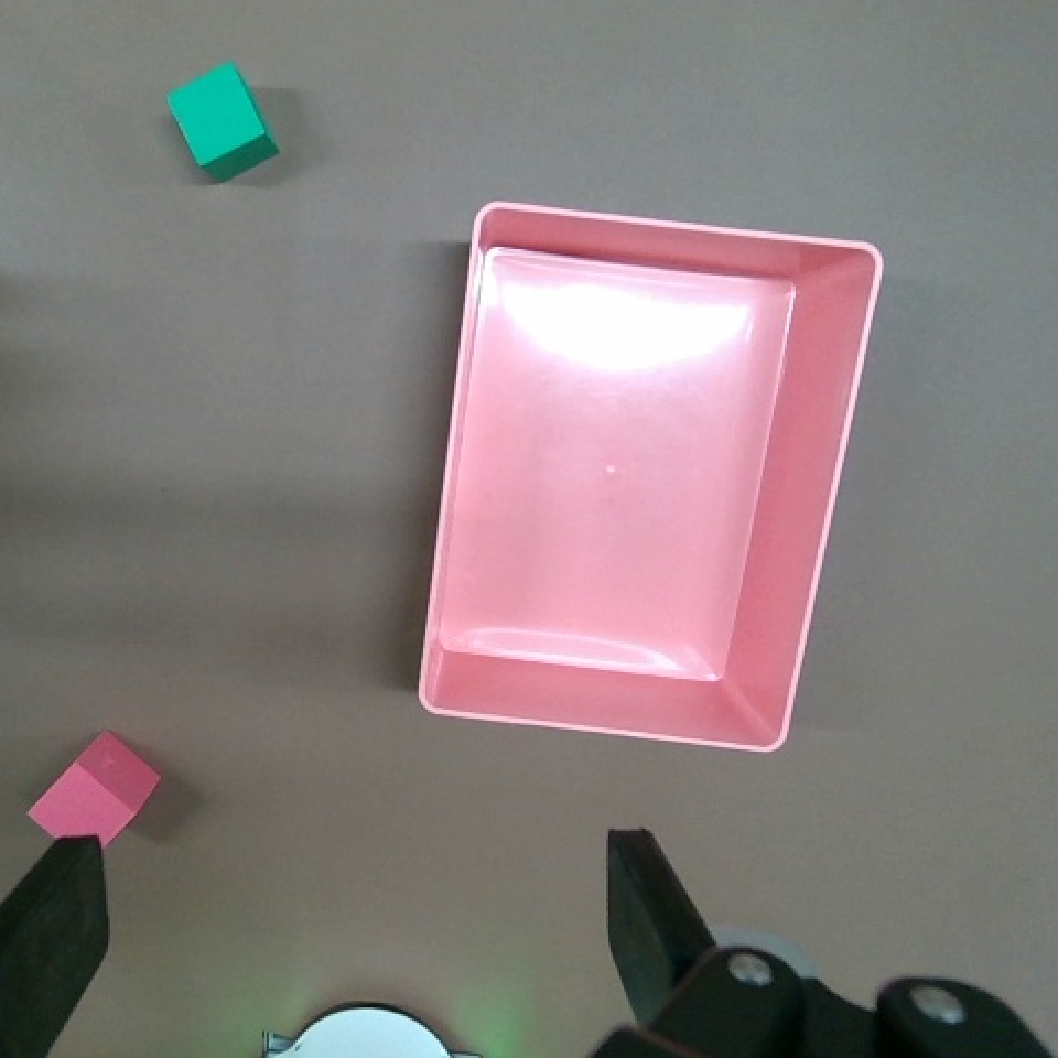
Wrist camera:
**To grasp the green cube located at [221, 120], what opening width is needed?
Options: 2.1 in | 1.1 in**
2.1 in

**I need to know which is nearer the camera, the red cube located at [95, 792] or the green cube located at [221, 120].
Options: the red cube | the green cube**
the green cube

**Camera distance of the pink bin?
Options: 24.4 in | 15.7 in**
24.4 in

